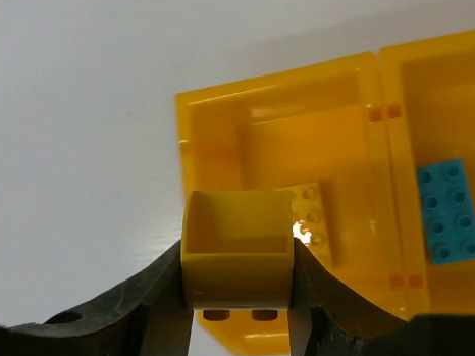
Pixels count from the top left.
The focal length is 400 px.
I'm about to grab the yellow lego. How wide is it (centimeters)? Around 3.3 cm across.
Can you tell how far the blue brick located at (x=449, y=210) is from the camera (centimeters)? The blue brick located at (x=449, y=210) sits about 25.1 cm away.
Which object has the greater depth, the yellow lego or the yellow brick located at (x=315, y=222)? The yellow brick sits farther back.
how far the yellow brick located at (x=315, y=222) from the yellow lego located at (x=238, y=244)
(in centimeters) My estimate is 16.9 cm.
